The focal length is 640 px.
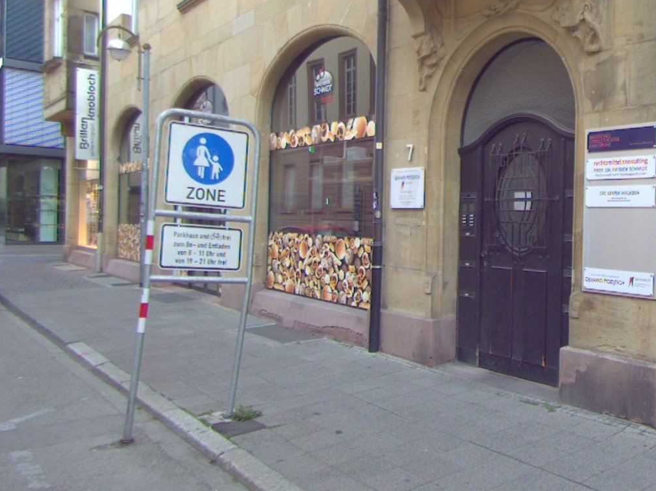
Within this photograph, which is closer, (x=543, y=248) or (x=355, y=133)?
(x=543, y=248)

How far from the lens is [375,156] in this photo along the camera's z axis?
270 inches

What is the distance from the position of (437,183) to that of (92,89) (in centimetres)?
1332

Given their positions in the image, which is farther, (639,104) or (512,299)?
(512,299)

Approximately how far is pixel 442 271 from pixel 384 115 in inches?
68.9

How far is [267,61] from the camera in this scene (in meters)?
9.30

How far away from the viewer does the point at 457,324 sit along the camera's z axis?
626 cm

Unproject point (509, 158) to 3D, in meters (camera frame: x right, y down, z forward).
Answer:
(2.00, -0.92, 6.89)

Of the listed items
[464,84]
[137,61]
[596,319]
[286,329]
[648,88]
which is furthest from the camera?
[137,61]

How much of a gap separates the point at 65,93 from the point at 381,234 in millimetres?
13022

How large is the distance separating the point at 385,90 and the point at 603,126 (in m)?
2.86

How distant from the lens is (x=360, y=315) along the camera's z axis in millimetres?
7341

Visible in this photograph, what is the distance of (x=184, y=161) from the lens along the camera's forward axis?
197 inches

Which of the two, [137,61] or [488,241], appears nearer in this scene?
[488,241]

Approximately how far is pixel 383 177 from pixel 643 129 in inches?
124

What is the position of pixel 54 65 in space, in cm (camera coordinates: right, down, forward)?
(-685, -445, 1797)

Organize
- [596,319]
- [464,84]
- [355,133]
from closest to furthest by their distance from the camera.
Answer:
[596,319], [464,84], [355,133]

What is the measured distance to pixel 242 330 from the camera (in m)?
8.33

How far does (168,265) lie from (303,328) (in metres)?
3.54

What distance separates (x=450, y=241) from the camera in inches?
250

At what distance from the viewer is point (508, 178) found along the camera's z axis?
6.90 meters

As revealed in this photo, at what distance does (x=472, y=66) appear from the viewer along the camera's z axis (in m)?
6.11

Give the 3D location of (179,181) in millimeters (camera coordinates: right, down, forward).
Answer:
(-1058, -455, 5002)
